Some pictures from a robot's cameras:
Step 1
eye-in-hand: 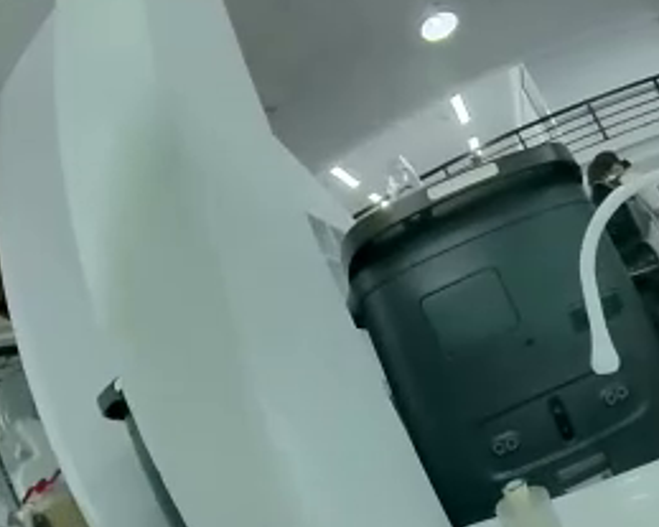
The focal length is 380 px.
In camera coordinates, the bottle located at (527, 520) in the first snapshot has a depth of 30.8 centimeters.
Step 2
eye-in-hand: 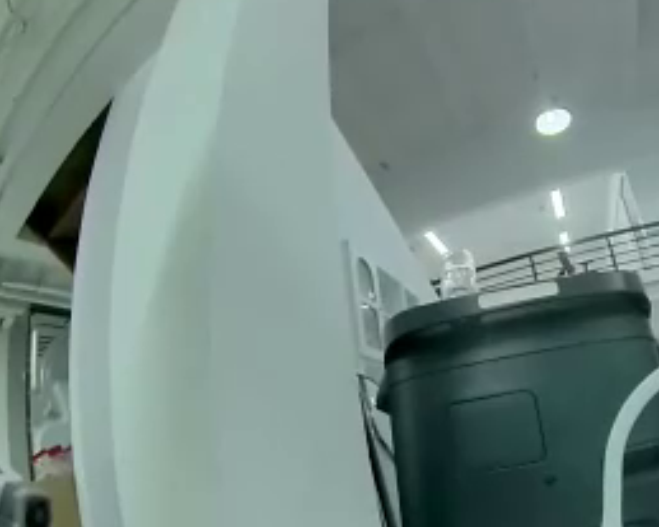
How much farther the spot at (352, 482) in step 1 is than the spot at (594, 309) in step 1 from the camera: 4.9 centimeters.
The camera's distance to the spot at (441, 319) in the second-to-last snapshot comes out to 66.8 centimeters.
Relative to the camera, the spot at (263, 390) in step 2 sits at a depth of 38.8 centimeters.
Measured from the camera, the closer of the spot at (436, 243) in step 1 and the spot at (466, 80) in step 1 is the spot at (436, 243) in step 1.
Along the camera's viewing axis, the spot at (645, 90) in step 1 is 436.4 centimeters out.
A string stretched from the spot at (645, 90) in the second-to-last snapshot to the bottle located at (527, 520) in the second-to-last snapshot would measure 638.7 centimeters.
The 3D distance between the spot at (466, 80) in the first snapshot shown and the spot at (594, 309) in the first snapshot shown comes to 599.7 centimeters.
